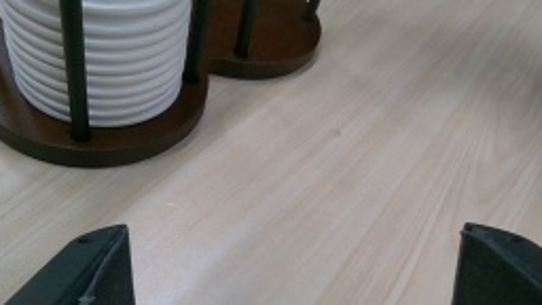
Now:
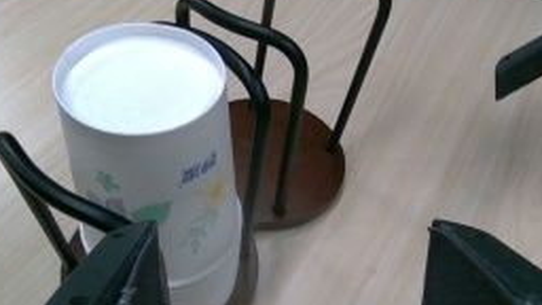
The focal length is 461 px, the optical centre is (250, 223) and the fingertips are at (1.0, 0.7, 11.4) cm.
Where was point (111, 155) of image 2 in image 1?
out of view
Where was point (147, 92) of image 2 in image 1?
out of view
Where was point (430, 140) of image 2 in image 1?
[412, 47]
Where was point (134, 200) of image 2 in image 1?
out of view
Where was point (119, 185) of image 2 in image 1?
out of view
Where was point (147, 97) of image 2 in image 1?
out of view
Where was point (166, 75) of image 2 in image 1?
out of view
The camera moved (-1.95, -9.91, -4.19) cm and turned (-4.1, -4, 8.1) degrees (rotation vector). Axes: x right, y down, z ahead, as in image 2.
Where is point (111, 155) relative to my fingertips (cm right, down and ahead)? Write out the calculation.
Same point in image 1: out of view, so can't triangulate
Depth ~ 13.9 cm
Right of the camera = (x - centre x) * depth / focal length = (111 - 250) * 13.9 / 461 = -4.2 cm
Down from the camera = (y - centre y) * depth / focal length = (155 - 223) * 13.9 / 461 = -2.1 cm
From the fingertips = (right, down, depth) - fingertips = (-4.2, -2.1, 13.9) - (1.0, 0.7, 11.4) = (-5.2, -2.8, 2.5) cm
Would closing now pinch that exact spot? no
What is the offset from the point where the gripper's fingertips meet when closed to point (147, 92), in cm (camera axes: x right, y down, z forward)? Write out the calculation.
Same point in image 1: out of view, so can't triangulate
Depth ~ 14.4 cm
Right of the camera = (x - centre x) * depth / focal length = (147 - 250) * 14.4 / 461 = -3.2 cm
Down from the camera = (y - centre y) * depth / focal length = (92 - 223) * 14.4 / 461 = -4.1 cm
From the fingertips = (right, down, depth) - fingertips = (-3.2, -4.1, 14.4) - (1.0, 0.7, 11.4) = (-4.2, -4.8, 3.0) cm
Would closing now pinch that exact spot? no
